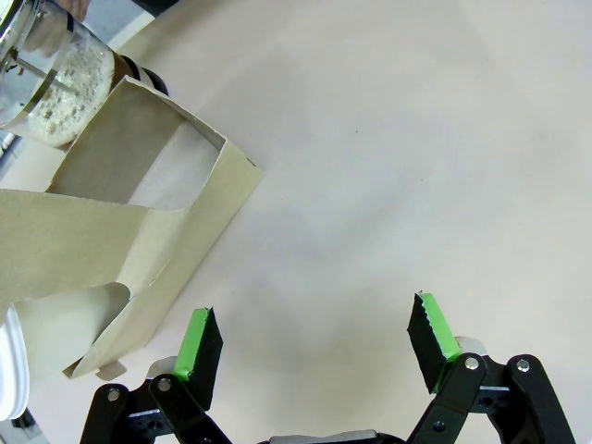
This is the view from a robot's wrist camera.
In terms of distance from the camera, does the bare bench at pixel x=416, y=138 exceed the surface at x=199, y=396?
Yes.
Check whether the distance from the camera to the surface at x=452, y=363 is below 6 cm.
No.
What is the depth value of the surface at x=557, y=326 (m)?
0.206 m.
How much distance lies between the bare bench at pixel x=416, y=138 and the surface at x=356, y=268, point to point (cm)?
10.7 cm.
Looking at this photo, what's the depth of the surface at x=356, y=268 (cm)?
23.5 cm.
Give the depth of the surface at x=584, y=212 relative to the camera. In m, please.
0.207 m.
